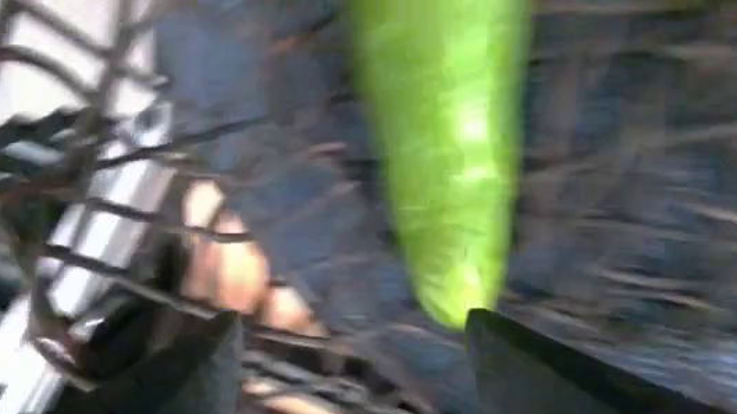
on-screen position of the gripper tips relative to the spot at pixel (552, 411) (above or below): Above.
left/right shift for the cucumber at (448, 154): Right by 3 cm.
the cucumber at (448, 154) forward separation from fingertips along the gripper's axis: 4 cm.
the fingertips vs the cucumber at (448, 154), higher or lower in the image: Lower.
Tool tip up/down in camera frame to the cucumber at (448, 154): Up.
